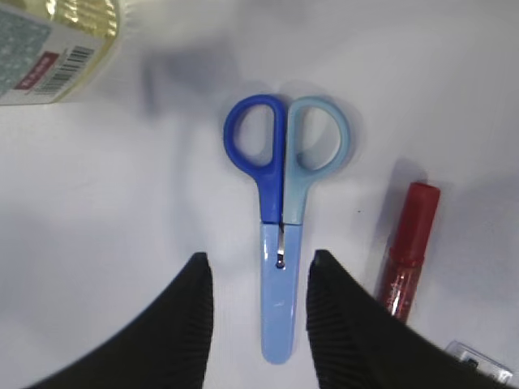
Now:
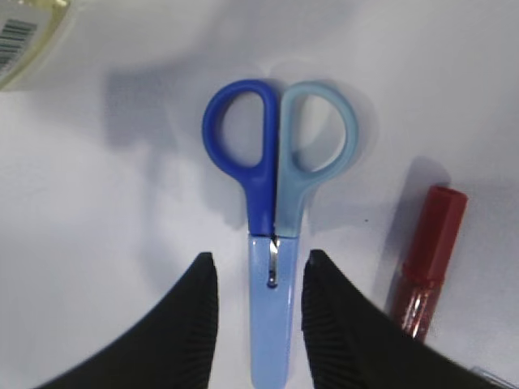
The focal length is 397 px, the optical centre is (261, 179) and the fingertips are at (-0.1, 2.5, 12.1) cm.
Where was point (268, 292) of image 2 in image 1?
[277, 271]
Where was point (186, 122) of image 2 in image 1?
[210, 129]
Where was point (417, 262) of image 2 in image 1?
[401, 247]
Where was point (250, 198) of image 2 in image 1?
[262, 192]
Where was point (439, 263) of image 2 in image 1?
[420, 246]
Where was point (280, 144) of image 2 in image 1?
[287, 147]
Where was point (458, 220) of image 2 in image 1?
[434, 210]
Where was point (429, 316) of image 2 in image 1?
[412, 291]
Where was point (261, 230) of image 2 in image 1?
[271, 218]
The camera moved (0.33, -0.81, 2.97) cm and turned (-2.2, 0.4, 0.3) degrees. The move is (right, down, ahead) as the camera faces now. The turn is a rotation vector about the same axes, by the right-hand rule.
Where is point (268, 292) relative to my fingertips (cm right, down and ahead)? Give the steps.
Match in image 1: (277, 271)
Lens distortion: small
With the camera's turn undone = (277, 271) rotated by (2.2, -0.4, -0.3) degrees = (275, 255)
Parallax in y = 255 − 292 = -37 px
Pixels from centre = 255 − 179 = 76 px
Depth = (focal length × move down − pixels from centre × move ahead) ÷ parallax = (397 × (-0.81) − 76 × 2.97) ÷ (-37) = (-321.57 − 225.72) ÷ (-37) = -547.29 ÷ (-37) = 14.8 cm
Right of the camera = (x − centre x) × depth ÷ focal length = (268 − 261) × 14.8 ÷ 397 = 0.3 cm
Down from the camera = (y − centre y) × depth ÷ focal length = (292 − 179) × 14.8 ÷ 397 = 4.2 cm
From the fingertips = (right, down, depth) − fingertips = (0.3, 4.2, 14.8) − (-0.1, 2.5, 12.1) = (0.4, 1.7, 2.7) cm
Between the fingers? no
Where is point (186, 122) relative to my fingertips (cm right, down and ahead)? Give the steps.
Match in image 1: (210, 129)
Lens distortion: small
With the camera's turn undone = (210, 129) rotated by (2.2, -0.4, -0.3) degrees = (207, 114)
Parallax in x = 207 − 186 = 21 px
Pixels from centre = 207 − 261 = -54 px
Depth = (focal length × move right − pixels from centre × move ahead) ÷ parallax = (397 × 0.33 − (-54) × 2.97) ÷ 21 = (131.01 − (-160.38)) ÷ 21 = 291.39 ÷ 21 = 13.9 cm
Right of the camera = (x − centre x) × depth ÷ focal length = (186 − 261) × 13.9 ÷ 397 = -2.6 cm
Down from the camera = (y − centre y) × depth ÷ focal length = (122 − 179) × 13.9 ÷ 397 = -2.0 cm
From the fingertips = (right, down, depth) − fingertips = (-2.6, -2.0, 13.9) − (-0.1, 2.5, 12.1) = (-2.5, -4.5, 1.8) cm
Between the fingers? no
